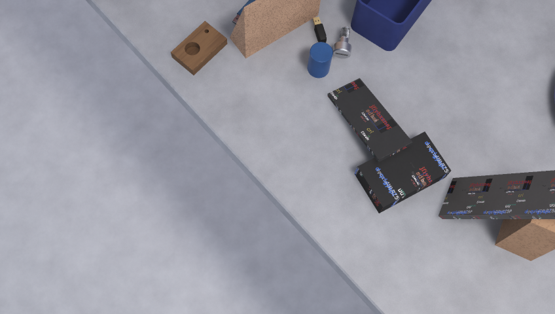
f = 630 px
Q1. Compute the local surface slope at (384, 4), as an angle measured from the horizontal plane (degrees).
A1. 0

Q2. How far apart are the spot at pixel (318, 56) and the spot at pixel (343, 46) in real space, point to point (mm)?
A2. 46

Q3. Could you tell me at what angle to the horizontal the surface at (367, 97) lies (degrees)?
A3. 14

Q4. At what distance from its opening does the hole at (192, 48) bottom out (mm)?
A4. 11

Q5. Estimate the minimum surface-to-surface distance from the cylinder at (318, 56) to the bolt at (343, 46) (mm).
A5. 11

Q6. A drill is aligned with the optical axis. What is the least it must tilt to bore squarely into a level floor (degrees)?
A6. 21

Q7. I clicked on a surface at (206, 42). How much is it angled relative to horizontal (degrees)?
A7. 0

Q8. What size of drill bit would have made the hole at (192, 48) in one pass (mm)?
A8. 19

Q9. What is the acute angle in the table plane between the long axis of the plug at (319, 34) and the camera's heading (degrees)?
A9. 19

